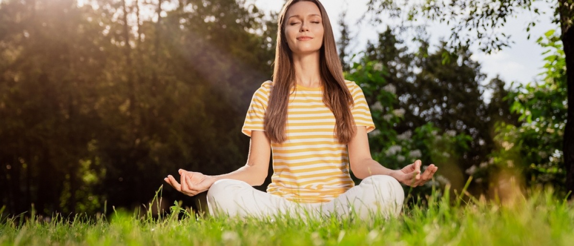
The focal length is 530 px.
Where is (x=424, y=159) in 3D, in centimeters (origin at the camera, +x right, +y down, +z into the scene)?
(293, 77, 1134)

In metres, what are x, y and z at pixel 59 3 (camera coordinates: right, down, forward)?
(-8.34, -4.39, 19.59)

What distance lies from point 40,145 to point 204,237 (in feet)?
62.4

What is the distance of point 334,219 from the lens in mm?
2381

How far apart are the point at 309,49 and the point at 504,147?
28.6 feet

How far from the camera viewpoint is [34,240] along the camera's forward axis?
7.57 ft

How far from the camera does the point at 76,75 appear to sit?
64.5 feet

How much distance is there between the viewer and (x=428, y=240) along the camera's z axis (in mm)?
1607

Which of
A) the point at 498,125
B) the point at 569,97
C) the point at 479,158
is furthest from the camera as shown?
the point at 479,158

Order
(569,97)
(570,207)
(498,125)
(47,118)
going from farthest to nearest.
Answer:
(47,118) > (498,125) > (569,97) > (570,207)

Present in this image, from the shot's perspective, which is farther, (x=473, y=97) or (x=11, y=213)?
(x=473, y=97)

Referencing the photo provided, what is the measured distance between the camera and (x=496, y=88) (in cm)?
3023

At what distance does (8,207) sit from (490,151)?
75.3 ft

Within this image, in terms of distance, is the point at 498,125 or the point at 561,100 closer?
the point at 561,100

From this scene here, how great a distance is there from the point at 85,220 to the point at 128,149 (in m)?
16.8

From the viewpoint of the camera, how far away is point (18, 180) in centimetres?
2053

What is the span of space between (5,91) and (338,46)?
50.1 ft

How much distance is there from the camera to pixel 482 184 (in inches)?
588

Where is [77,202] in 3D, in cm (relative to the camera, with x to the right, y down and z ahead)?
(-1006, 380, 2562)

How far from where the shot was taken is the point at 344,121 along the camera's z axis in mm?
3443

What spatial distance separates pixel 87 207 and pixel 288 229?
978 inches

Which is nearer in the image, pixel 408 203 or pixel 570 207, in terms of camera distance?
pixel 570 207

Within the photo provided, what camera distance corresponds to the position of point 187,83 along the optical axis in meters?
20.9
